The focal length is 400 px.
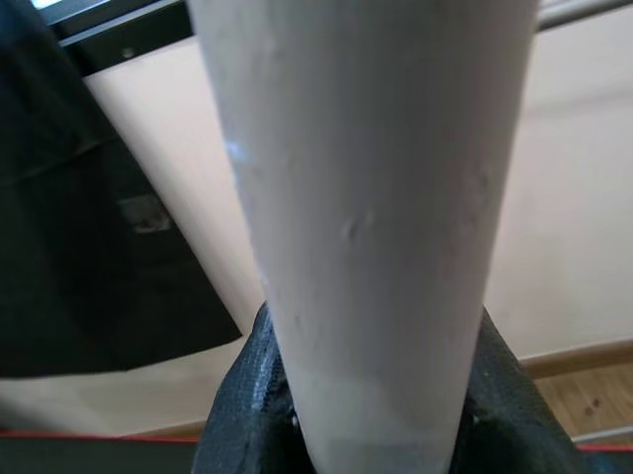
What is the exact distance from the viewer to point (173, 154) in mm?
506

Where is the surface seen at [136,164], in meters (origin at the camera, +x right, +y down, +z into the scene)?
(-0.218, -0.083, 0.485)

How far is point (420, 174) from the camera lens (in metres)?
0.045

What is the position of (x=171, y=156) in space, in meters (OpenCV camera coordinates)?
(-0.183, -0.097, 0.507)

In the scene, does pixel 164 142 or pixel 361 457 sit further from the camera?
pixel 164 142

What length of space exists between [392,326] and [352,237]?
14 millimetres

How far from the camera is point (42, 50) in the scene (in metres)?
0.408

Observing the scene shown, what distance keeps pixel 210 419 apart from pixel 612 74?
22.25 inches

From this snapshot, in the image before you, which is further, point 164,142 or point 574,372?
point 574,372

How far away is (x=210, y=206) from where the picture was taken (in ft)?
1.818

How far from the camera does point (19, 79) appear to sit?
16.22 inches

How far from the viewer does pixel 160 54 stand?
437 millimetres

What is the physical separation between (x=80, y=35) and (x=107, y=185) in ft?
0.542

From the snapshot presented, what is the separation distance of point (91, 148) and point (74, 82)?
0.073 m

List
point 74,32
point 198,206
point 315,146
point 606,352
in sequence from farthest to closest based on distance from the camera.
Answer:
1. point 606,352
2. point 198,206
3. point 74,32
4. point 315,146

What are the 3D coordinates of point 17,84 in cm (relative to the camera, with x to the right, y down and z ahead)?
(-31.0, -15.4, 41.4)

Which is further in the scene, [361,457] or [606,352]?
[606,352]

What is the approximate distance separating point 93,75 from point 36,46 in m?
0.054

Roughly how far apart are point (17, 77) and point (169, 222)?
0.220 m

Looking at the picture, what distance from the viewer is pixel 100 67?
17.24 inches

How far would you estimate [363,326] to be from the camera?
54 mm

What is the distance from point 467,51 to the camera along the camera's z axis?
0.041m

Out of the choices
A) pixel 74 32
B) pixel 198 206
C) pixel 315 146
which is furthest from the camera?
pixel 198 206
